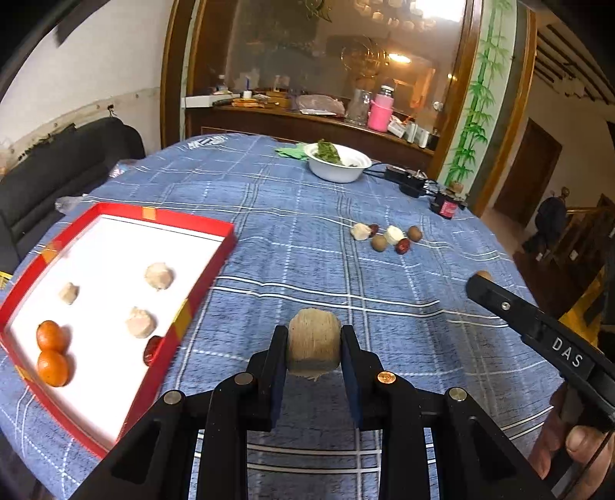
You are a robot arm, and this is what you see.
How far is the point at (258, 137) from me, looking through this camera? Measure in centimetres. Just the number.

61.2

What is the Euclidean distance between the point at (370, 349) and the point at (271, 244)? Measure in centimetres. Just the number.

16.7

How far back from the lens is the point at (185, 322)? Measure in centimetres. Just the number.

17.7

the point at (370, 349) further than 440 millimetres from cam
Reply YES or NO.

NO

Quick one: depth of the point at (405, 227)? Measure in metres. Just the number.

0.384

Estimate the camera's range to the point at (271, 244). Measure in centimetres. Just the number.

28.5

